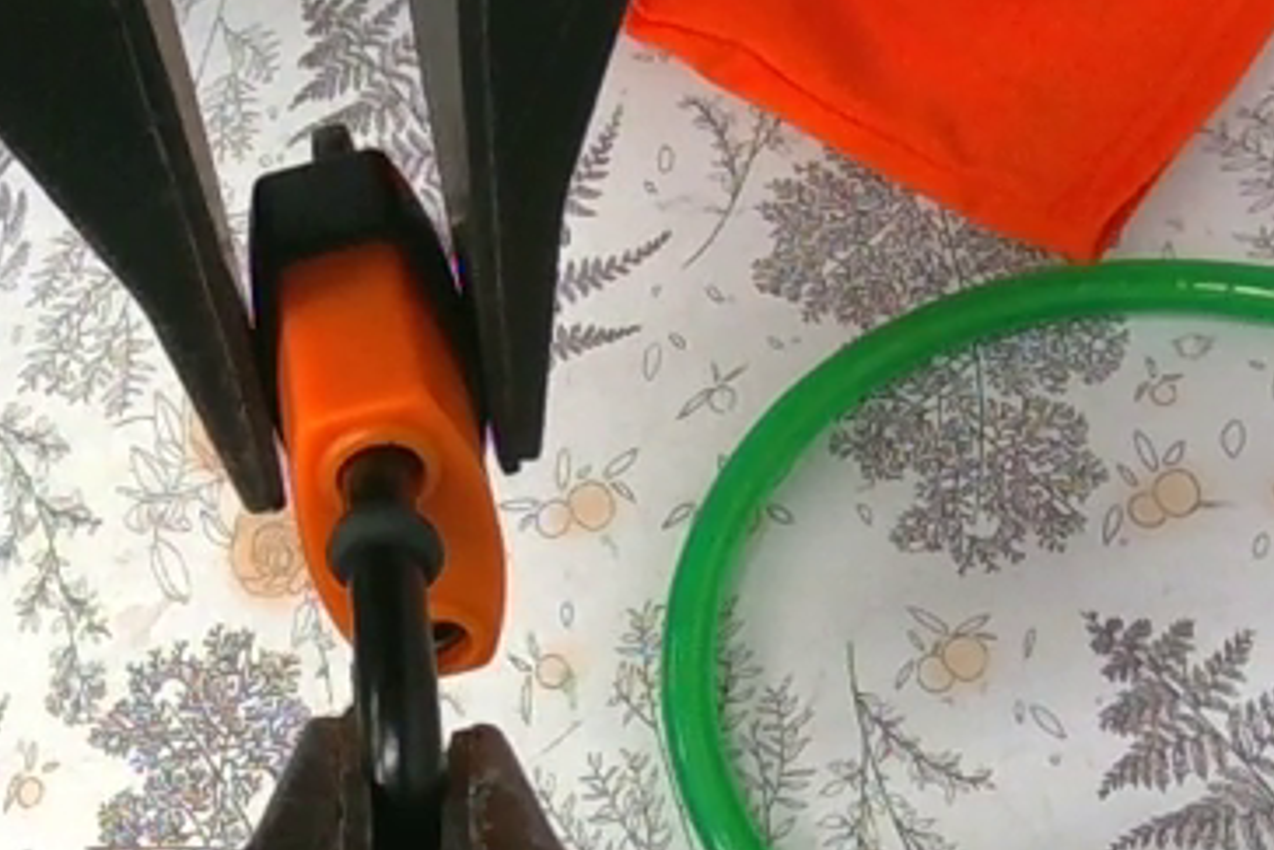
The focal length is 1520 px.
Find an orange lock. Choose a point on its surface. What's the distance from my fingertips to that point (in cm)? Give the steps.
Where the fingertips would meet: pixel (415, 756), depth ≈ 14.9 cm
Orange lock: pixel (351, 271), depth ≈ 15.7 cm
Forward = object depth - fingertip depth = 15.7 - 14.9 = 0.8 cm
Right of the fingertips ≈ -0.7 cm
Down from the fingertips ≈ -4.9 cm
Total distance = √(forward² + right² + down²) = √(0.8² + (-0.7)² + (-4.9)²) = 5.0 cm
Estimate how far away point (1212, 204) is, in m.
0.36
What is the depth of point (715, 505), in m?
0.35
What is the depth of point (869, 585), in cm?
35.0
